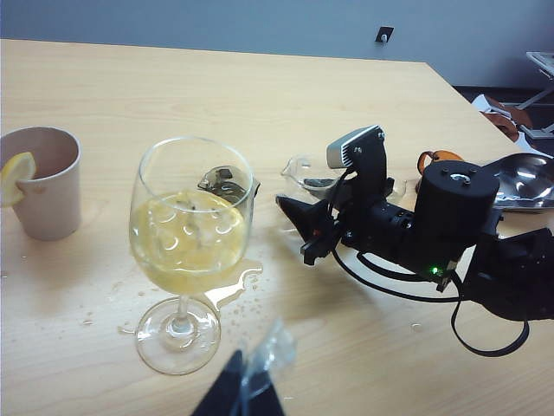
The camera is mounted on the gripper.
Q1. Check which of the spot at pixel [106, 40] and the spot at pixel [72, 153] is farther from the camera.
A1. spot at pixel [106, 40]

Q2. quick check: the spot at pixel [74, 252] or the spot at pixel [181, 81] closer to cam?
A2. spot at pixel [74, 252]

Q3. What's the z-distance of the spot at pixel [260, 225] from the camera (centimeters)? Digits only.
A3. 48.0

